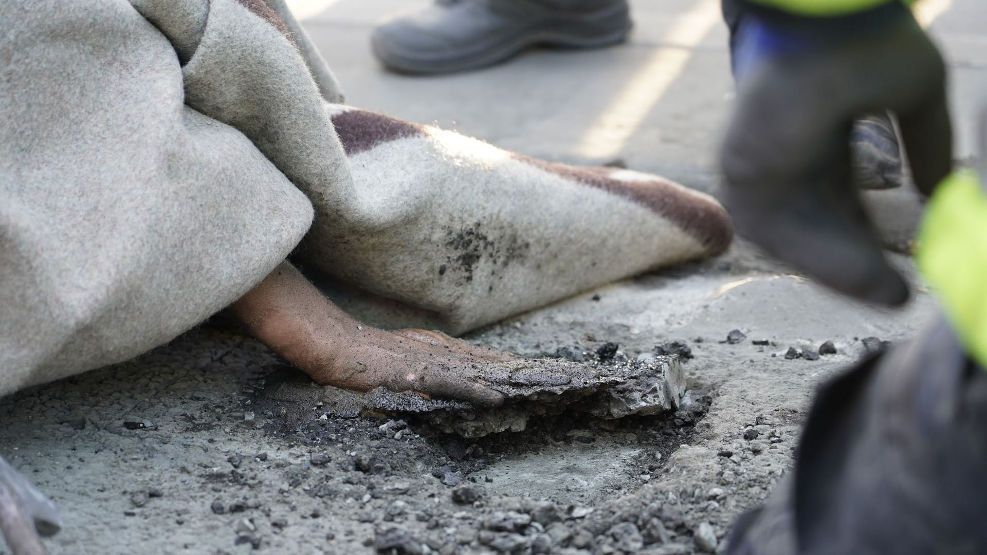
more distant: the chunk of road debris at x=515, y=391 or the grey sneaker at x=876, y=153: the grey sneaker
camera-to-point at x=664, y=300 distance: 1293 mm
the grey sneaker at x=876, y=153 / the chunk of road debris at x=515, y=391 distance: 491 mm
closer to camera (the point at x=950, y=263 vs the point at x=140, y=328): the point at x=950, y=263
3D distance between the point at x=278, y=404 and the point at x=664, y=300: 362 mm
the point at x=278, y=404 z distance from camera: 1097 mm
